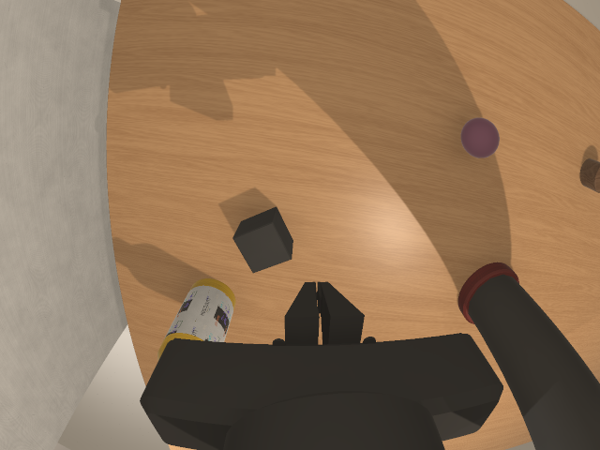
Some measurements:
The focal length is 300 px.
Operator: How far from the block at x=264, y=240 is the bottle at x=202, y=313 (cm)?
Robot: About 10.0cm
Operator: Which of the surface at x=381, y=68 and the bottle at x=202, y=313 is the camera farther from?
Robot: The bottle at x=202, y=313
Operator: How far off is the cylinder at x=591, y=174 from the ball at x=480, y=138 (cm)?
Robot: About 20.9cm
Operator: Please report the distance between the lens and the ball at x=480, y=138. Answer in cm.
Robot: About 22.7cm
Operator: Compute the norm of the vector from the surface at x=369, y=88 to the surface at x=499, y=376. Answer in cm.
Robot: About 54.4cm
Operator: Give me the depth of the block at x=264, y=240. Answer in cm.
Robot: About 26.6cm
Operator: So how far away from us is the cylinder at x=591, y=174 in this picture (cm)?
Robot: About 24.6cm
Operator: Check which of the surface at x=499, y=376 and the surface at x=277, y=176 is farther from the camera.
Robot: The surface at x=499, y=376
